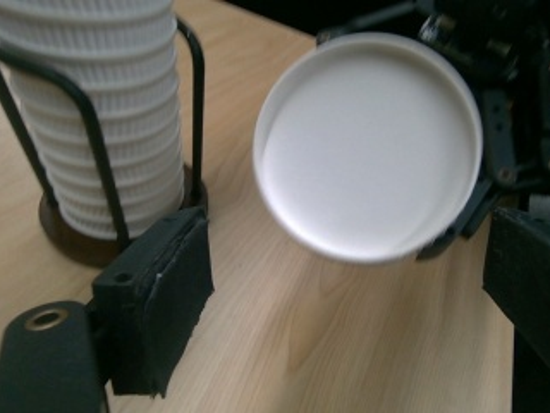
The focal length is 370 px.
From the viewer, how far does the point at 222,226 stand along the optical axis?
28.1cm

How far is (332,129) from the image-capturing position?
0.159 meters

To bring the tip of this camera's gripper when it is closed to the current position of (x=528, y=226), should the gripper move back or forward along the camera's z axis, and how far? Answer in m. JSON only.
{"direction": "back", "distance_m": 0.035}

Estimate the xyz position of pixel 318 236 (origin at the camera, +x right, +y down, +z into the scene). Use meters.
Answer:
(0.019, 0.013, 0.156)

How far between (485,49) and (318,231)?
113 mm

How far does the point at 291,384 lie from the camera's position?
208mm

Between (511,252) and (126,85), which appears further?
(126,85)

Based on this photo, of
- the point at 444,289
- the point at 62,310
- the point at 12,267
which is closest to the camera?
the point at 62,310

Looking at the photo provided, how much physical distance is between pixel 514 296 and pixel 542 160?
0.094 m

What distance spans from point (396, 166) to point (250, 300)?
0.135 meters

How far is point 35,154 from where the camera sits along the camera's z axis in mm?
230

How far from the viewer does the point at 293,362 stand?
21.6cm

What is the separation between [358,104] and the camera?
157 millimetres

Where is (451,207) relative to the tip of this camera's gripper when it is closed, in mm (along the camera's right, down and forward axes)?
(50, -7, 30)

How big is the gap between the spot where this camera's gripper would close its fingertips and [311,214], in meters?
0.046

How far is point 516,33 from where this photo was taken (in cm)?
15.0

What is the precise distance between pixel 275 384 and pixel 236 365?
0.024 meters

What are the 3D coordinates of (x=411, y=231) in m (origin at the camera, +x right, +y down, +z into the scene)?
(0.056, 0.010, 0.148)

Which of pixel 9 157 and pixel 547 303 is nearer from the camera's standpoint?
pixel 547 303

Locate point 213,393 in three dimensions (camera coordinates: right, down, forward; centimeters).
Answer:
(-3.2, 9.9, 20.0)

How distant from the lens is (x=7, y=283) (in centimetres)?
22.9

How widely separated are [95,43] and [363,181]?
0.413 feet

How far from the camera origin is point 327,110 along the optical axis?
0.524ft

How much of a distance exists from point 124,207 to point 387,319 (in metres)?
0.179

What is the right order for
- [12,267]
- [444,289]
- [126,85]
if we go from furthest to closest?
[444,289]
[12,267]
[126,85]

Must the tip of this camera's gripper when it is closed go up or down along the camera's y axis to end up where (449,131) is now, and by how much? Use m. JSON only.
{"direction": "up", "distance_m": 0.038}

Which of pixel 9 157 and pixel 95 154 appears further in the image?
pixel 9 157
